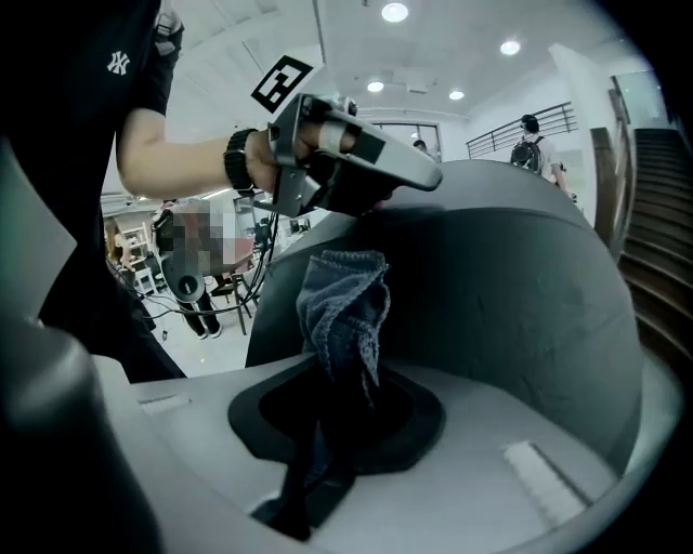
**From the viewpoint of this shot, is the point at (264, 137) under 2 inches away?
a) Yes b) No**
b

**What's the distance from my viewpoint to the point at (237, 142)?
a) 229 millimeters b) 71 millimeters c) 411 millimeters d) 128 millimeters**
d

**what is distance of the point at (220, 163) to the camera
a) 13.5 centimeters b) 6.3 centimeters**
a

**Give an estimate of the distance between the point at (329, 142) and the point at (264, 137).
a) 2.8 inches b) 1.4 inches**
a

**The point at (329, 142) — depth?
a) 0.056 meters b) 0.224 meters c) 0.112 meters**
c

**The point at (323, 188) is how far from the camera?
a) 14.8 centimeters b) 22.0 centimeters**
a

